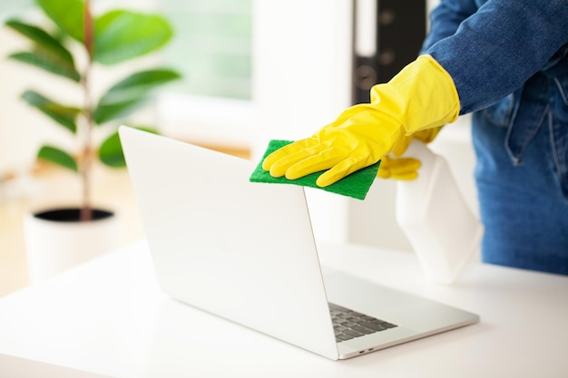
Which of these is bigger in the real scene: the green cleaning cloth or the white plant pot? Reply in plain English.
Probably the white plant pot.
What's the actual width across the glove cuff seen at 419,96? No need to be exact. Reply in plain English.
Probably around 0.1 meters.
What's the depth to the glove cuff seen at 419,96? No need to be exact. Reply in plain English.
Roughly 1.6 meters.
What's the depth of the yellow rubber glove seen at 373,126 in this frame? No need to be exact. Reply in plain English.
It's roughly 1.6 meters from the lens.
